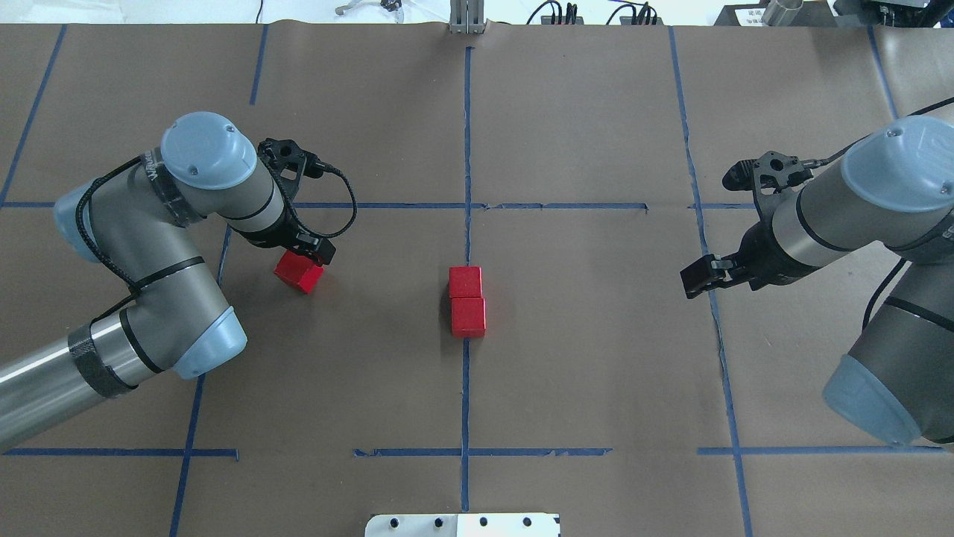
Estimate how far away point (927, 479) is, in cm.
75.5
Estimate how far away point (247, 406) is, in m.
0.775
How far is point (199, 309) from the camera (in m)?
0.527
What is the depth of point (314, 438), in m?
0.760
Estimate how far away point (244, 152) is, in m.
0.520
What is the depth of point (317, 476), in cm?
74.1
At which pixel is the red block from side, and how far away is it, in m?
(468, 314), 0.779 m
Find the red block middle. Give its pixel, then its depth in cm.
(464, 280), 79.4 cm
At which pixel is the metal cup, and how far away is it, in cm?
(777, 13), 107.8 cm
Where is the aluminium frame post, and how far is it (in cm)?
(466, 16), 99.2 cm
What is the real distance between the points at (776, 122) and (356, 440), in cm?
92.1
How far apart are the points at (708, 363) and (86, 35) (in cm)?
129.5
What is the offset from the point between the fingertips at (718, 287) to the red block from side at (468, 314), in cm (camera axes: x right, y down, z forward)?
-33.4, 4.3, 8.8
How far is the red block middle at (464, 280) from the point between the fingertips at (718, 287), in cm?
35.5
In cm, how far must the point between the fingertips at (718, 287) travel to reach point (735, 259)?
11.2
